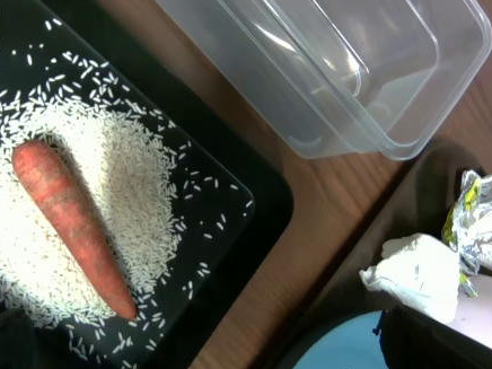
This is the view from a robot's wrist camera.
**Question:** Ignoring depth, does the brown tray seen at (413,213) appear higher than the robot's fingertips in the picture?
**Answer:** Yes

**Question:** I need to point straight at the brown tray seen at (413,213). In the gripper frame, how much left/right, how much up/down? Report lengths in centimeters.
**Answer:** Right: 19.4 centimeters / down: 9.0 centimeters

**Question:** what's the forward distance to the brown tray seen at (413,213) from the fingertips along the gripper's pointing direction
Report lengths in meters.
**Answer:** 0.227 meters

